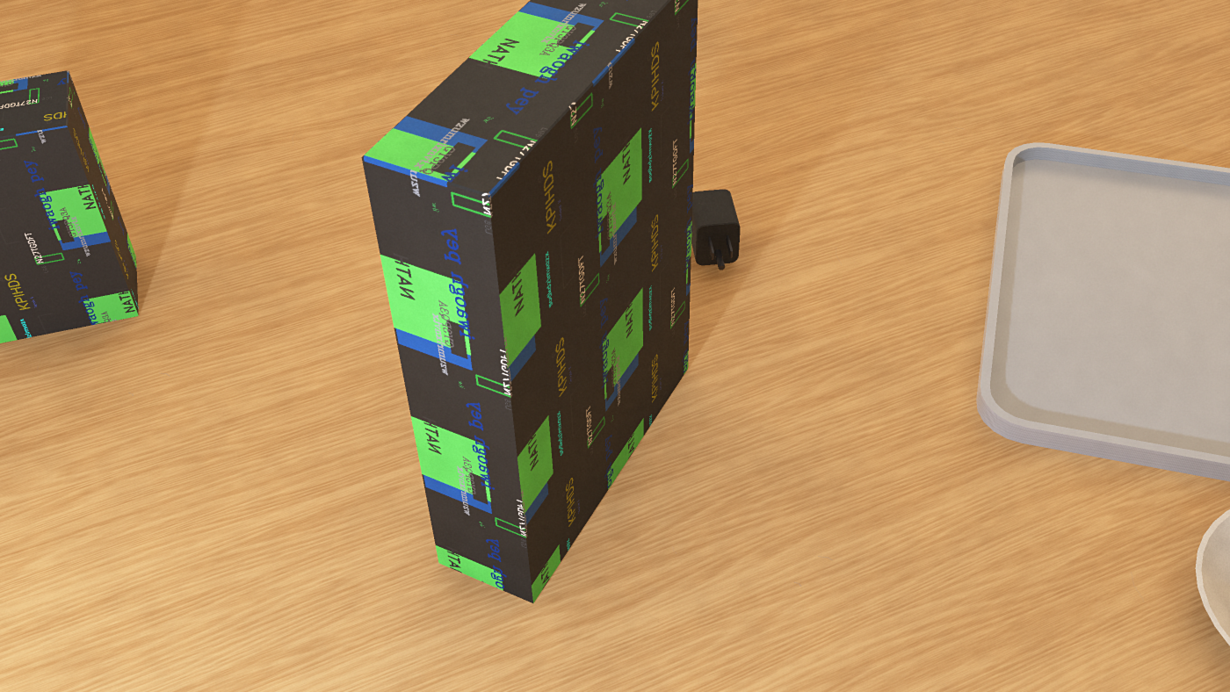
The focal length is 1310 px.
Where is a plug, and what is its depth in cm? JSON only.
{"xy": [714, 228], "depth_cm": 89.3}
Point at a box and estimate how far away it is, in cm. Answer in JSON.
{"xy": [540, 270], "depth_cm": 58.9}
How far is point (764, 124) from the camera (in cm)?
103.6
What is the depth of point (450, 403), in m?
0.629
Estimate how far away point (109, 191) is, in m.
0.880
